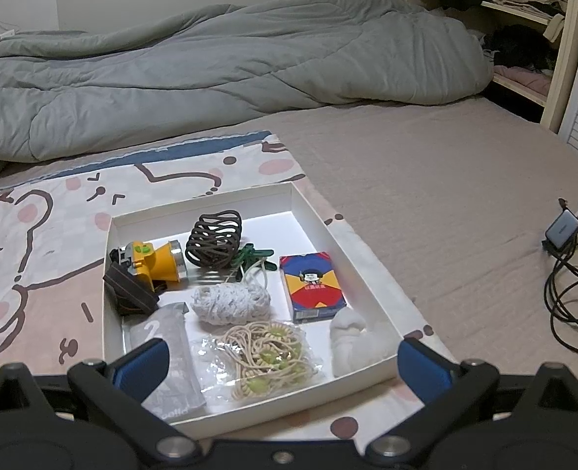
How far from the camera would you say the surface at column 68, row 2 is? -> 35.7 inches
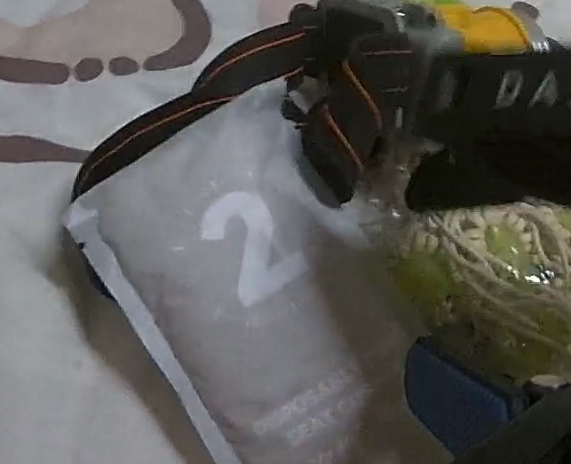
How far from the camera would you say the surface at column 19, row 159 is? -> 8.7 inches
